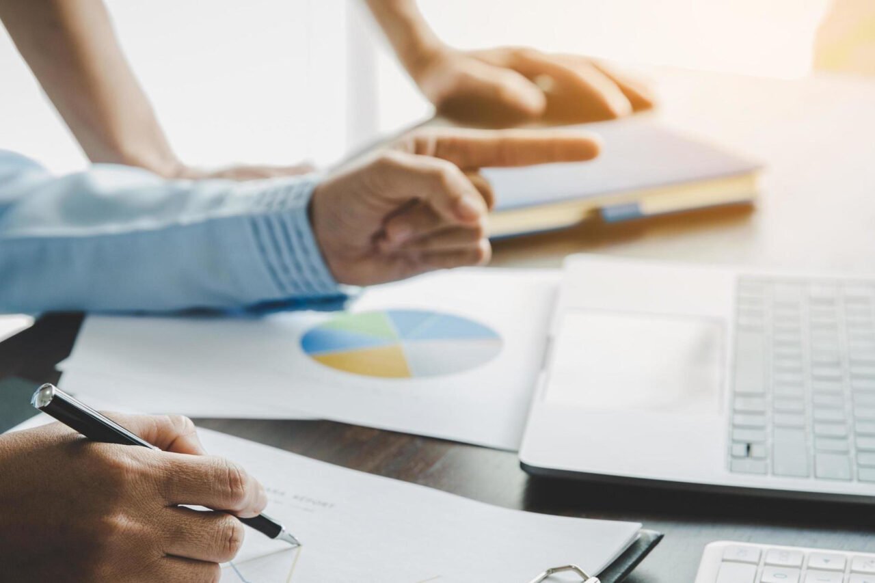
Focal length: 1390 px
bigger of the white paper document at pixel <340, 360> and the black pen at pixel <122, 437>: the white paper document
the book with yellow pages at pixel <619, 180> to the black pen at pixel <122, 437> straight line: 51.1 centimetres
